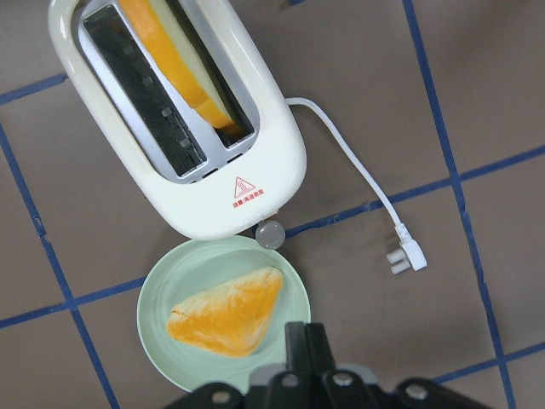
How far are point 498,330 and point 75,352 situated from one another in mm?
522

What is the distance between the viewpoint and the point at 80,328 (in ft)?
1.56

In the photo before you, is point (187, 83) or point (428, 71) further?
point (428, 71)

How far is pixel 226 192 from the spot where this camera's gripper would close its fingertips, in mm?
160

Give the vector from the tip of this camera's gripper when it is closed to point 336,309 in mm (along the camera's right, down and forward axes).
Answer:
(62, 71, 319)

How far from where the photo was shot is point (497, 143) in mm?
455

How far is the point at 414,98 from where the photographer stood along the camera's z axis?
0.45m

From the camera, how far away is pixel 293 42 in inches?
17.10

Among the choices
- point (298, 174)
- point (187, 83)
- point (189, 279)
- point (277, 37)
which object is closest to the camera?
point (187, 83)

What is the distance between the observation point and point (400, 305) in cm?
48.0

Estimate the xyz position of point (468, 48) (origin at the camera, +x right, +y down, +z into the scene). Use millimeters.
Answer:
(214, -171, 439)

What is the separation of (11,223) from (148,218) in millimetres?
160

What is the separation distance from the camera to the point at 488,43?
439 millimetres

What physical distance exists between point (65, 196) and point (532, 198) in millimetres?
546

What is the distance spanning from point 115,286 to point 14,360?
160mm

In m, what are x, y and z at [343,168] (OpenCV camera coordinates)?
(0.077, -0.039, 0.455)

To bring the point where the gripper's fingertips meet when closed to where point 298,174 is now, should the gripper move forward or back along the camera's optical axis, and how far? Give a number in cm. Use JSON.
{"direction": "forward", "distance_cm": 14.2}

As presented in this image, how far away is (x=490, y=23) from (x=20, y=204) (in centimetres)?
57.2

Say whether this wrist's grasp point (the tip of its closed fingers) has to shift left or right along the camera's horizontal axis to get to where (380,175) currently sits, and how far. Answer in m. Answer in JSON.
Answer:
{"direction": "right", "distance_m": 0.109}

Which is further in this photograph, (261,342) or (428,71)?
(261,342)

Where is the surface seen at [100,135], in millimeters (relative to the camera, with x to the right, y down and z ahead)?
(-199, -76, 445)

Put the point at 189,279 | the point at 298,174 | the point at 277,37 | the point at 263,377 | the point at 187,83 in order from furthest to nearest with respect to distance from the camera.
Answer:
the point at 189,279 → the point at 277,37 → the point at 298,174 → the point at 187,83 → the point at 263,377

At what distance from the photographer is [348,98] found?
444mm

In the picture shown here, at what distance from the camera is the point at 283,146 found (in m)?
0.29

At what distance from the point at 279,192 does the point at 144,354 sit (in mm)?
313

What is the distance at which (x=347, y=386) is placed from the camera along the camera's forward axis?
10.9 centimetres
